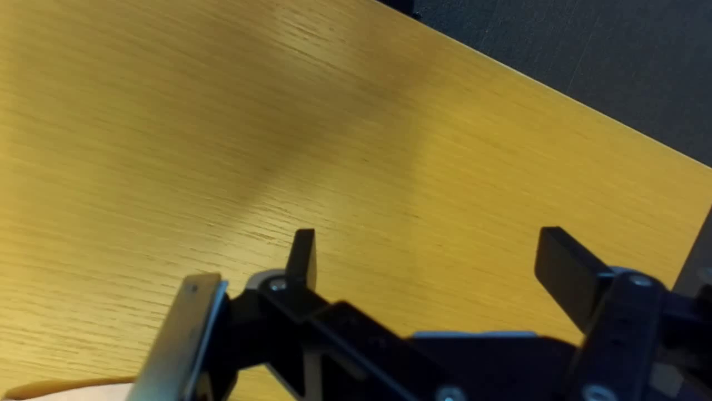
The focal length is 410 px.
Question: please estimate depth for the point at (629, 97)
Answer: Estimated at 45.7 inches.

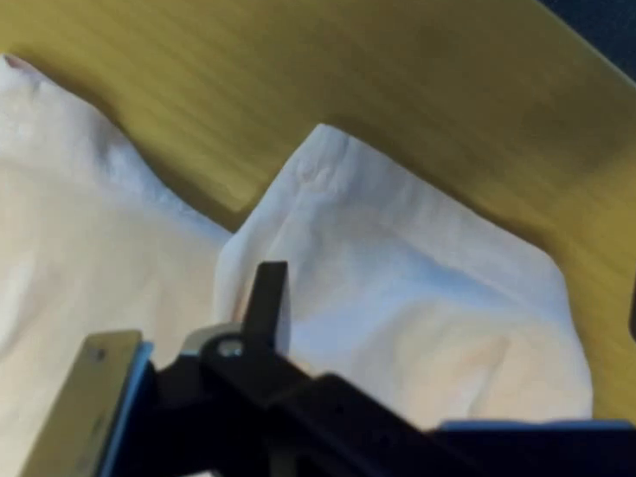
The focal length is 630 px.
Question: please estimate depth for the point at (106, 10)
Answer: Estimated at 7.7 inches.

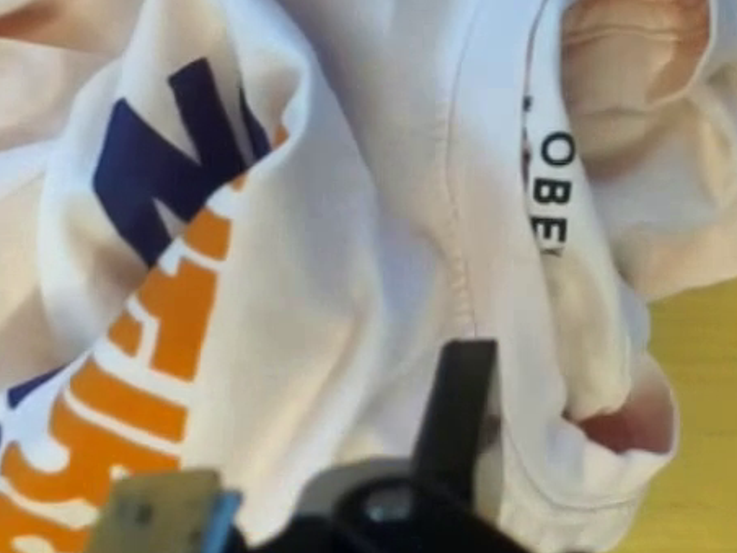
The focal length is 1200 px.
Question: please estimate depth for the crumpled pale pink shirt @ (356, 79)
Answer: Estimated at 9.7 inches.

